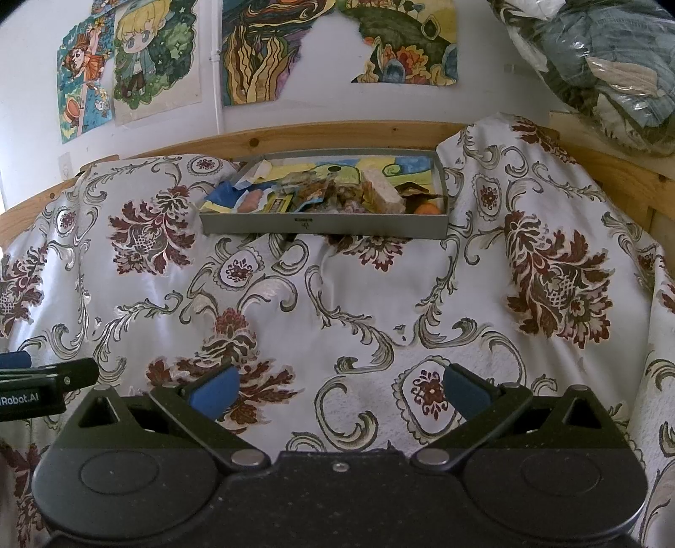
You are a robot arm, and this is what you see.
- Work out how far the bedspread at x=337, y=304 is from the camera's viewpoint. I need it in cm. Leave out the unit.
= 37.2
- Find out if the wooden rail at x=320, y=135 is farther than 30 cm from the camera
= Yes
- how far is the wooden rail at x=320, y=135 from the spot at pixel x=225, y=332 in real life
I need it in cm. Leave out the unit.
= 44.4
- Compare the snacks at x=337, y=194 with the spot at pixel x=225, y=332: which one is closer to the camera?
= spot at pixel x=225, y=332
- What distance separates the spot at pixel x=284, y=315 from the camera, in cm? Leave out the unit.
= 34.7
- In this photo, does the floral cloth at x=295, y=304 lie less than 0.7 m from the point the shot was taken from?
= Yes
